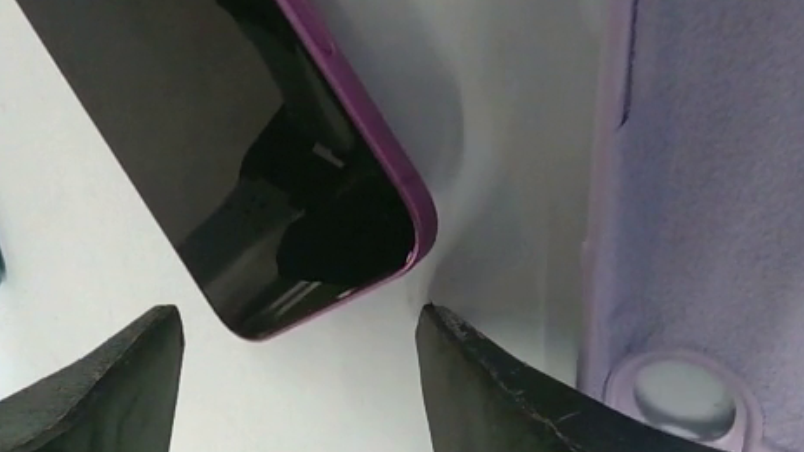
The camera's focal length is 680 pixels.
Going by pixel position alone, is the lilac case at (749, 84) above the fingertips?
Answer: yes
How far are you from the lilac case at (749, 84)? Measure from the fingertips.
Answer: 9.3 centimeters
